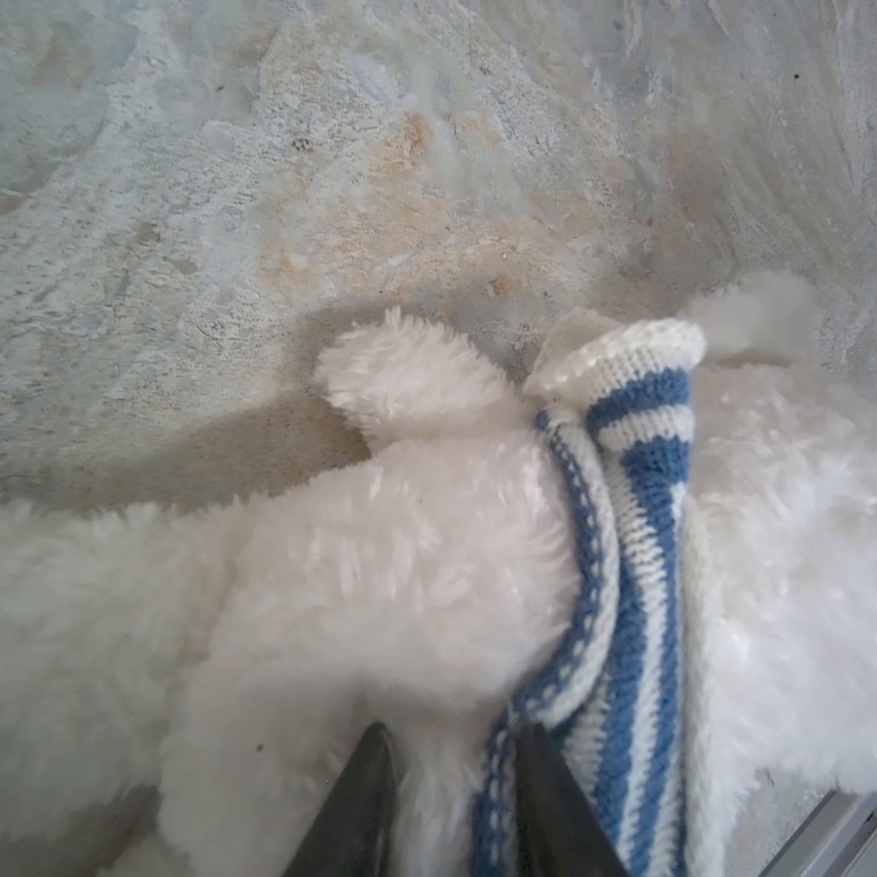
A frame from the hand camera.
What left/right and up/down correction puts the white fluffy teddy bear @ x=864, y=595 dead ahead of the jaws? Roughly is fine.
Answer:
right by 90 mm and up by 17 mm
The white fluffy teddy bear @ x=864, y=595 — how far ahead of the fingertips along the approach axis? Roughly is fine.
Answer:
about 20 mm
